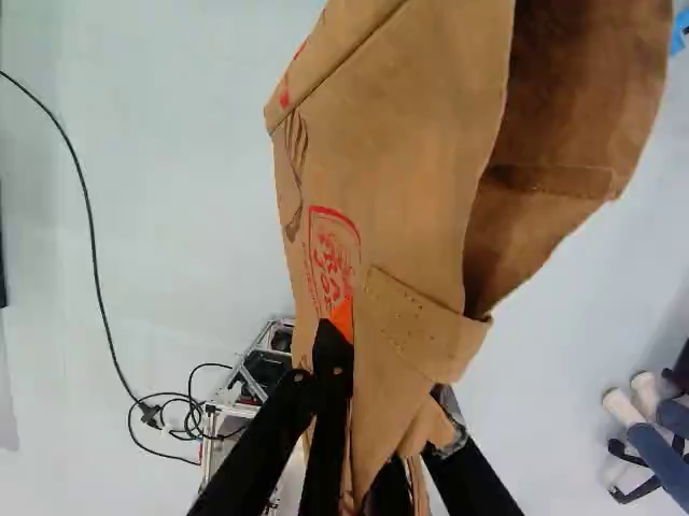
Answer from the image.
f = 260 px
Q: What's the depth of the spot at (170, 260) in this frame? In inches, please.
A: 43.9 inches
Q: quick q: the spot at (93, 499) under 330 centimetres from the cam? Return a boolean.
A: True
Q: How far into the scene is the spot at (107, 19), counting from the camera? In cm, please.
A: 89.4 centimetres
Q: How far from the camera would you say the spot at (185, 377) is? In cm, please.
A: 123.2 centimetres
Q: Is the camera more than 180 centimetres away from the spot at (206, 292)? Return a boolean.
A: False
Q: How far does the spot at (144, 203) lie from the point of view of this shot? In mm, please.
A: 1059 millimetres
